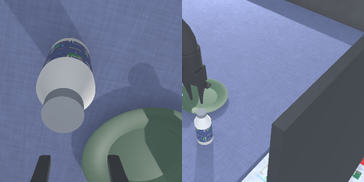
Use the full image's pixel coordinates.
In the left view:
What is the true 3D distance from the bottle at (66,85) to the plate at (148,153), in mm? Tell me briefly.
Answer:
Straight line: 231 mm.
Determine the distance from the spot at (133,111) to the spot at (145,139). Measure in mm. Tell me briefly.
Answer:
They're about 63 mm apart.
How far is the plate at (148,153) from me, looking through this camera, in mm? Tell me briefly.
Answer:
I'd say 331 mm.
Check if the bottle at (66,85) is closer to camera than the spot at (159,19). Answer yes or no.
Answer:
Yes.
